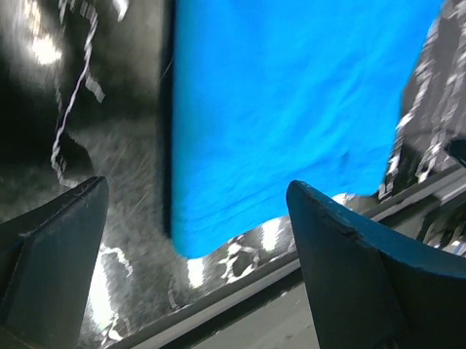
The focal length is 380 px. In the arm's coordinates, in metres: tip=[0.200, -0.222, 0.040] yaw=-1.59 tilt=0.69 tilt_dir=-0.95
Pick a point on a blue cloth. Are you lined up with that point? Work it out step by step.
Blue cloth: pixel (310, 1)
Where the gripper would land if lowered straight down: (159, 156)
Gap right in the image ≈ 0.076 m
Gap up in the image ≈ 0.062 m
Image right, in the arm's axes = (cos(yaw), sin(yaw)) = (cos(-1.59), sin(-1.59)) = (-0.019, -1.000)
Image up, in the arm's axes = (-sin(yaw), cos(yaw)) = (1.000, -0.019)
Move = gap right × image right + gap up × image up = 0.076 × (-0.019, -1.000) + 0.062 × (1.000, -0.019) = (0.061, -0.077) m
New position = tip + move = (0.200, -0.222) + (0.061, -0.077) = (0.261, -0.299) m
Distance to move = √(0.061² + (-0.077)²) = 0.098 m
Lined up (within 0.02 m)? 0.098 ≥ 0.02, so no
